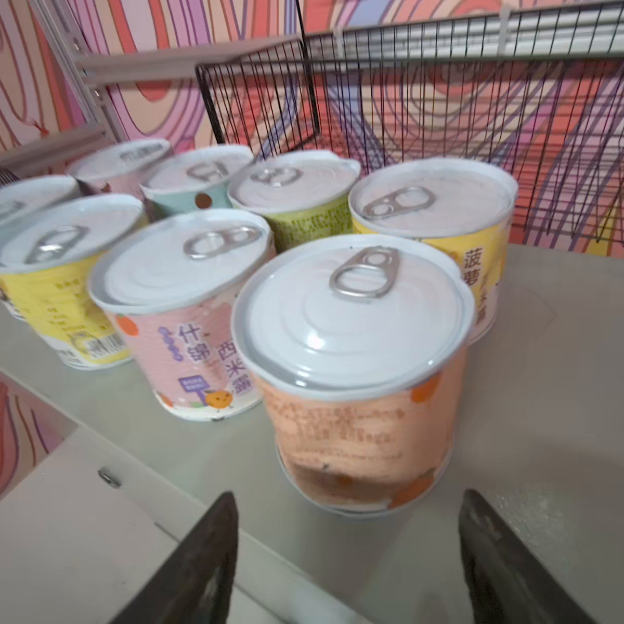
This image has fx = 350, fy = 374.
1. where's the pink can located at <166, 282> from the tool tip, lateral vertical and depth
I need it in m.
left 0.066, up 0.036, forward 0.064
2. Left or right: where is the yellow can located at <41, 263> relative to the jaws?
left
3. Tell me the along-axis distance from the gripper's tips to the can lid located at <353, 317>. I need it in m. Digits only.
0.032
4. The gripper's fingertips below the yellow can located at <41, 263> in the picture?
yes
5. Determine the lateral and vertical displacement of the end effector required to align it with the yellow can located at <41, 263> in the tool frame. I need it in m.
left 0.131, up 0.035
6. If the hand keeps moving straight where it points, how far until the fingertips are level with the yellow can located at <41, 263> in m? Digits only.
0.088
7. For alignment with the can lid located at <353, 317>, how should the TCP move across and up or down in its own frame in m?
right 0.005, up 0.038
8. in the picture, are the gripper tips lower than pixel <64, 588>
no
